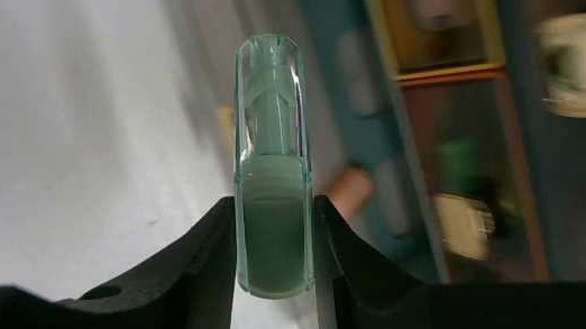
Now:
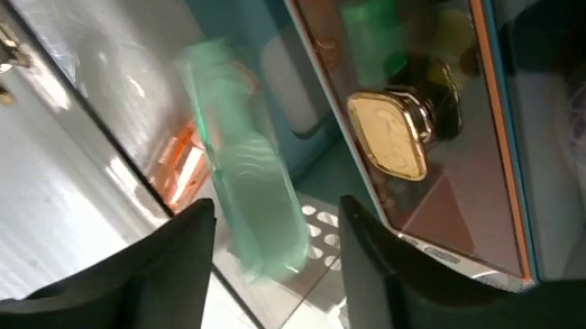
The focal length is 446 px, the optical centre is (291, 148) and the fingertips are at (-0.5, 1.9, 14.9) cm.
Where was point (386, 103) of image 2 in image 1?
[461, 202]
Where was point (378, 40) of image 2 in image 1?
[462, 167]
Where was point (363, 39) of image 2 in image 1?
[455, 165]
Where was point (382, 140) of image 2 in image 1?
[461, 231]
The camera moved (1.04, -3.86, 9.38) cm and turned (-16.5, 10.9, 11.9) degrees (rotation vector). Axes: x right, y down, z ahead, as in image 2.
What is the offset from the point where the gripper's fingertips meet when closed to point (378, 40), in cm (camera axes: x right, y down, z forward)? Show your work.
Same point in image 1: (462, 167)
Lens distortion: small
With the camera's turn undone = (462, 167) rotated by (16.5, -10.9, -11.9) degrees = (362, 12)
Shift in y = 12 - 40 = -28 px
Pixels from centre = 12 - 148 = -136 px
Depth = (focal length * move down - pixels from centre * move ahead) / shift = (446 * (-3.86) - (-136) * 9.38) / (-28) = (-1721.56 - (-1275.68)) / (-28) = -445.88 / (-28) = 15.9 cm
Right of the camera = (x - centre x) * depth / focal length = (378 - 291) * 15.9 / 446 = 3.1 cm
Down from the camera = (y - centre y) * depth / focal length = (40 - 148) * 15.9 / 446 = -3.9 cm
Offset = (right, down, depth) - fingertips = (3.1, -3.9, 15.9) - (-0.5, 1.9, 14.9) = (3.6, -5.8, 1.0) cm
If I closed now, would that point be between the fingertips? no
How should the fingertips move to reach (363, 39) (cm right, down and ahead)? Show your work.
Same point in image 1: (455, 165)
Lens distortion: small
With the camera's turn undone = (455, 165) rotated by (16.5, -10.9, -11.9) degrees = (355, 11)
Shift in y = 11 - 39 = -28 px
Pixels from centre = 11 - 148 = -137 px
Depth = (focal length * move down - pixels from centre * move ahead) / shift = (446 * (-3.86) - (-137) * 9.38) / (-28) = (-1721.56 - (-1285.06)) / (-28) = -436.5 / (-28) = 15.6 cm
Right of the camera = (x - centre x) * depth / focal length = (363 - 291) * 15.6 / 446 = 2.5 cm
Down from the camera = (y - centre y) * depth / focal length = (39 - 148) * 15.6 / 446 = -3.8 cm
Offset = (right, down, depth) - fingertips = (2.5, -3.8, 15.6) - (-0.5, 1.9, 14.9) = (3.0, -5.7, 0.7) cm
If I closed now, would that point be between the fingertips? no
